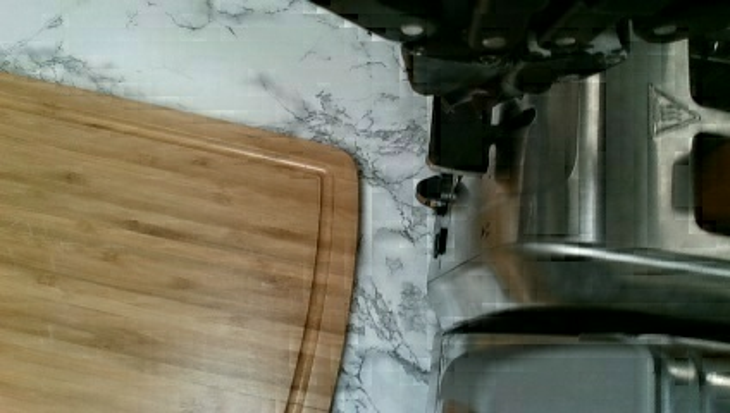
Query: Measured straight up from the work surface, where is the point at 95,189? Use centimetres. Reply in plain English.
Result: Its height is 1.9 cm.
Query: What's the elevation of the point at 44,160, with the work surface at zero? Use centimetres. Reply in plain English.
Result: Its height is 1.9 cm.
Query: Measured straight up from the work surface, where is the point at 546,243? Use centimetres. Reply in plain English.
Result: It's 17.2 cm up.
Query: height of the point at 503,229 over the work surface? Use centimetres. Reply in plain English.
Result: It's 15.7 cm up.
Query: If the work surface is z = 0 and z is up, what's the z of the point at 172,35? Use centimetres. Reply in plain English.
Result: Its height is 0.0 cm.
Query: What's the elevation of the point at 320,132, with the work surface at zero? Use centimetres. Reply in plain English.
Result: Its height is 0.0 cm.
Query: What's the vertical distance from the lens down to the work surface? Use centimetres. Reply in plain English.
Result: It's 36.5 cm up.
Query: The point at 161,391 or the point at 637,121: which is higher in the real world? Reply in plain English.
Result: It's the point at 637,121.
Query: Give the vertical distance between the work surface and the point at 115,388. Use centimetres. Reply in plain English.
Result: It's 1.9 cm up.
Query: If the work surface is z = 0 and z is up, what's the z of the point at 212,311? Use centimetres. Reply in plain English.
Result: Its height is 1.9 cm.
